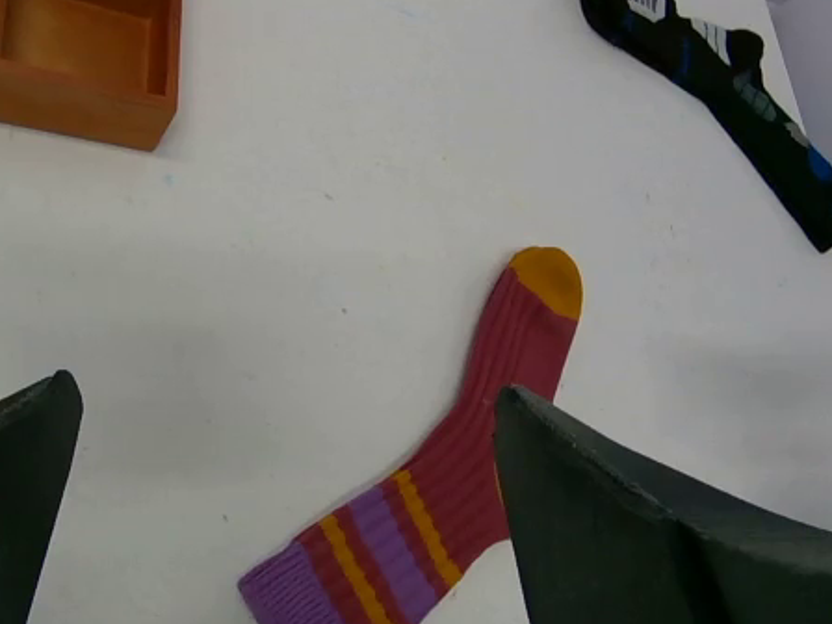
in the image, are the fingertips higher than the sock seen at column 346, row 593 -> Yes.
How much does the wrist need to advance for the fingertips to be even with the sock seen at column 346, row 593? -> ~4.9 cm.
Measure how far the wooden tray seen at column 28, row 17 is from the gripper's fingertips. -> ~34.2 cm.
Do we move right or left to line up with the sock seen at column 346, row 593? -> Right.
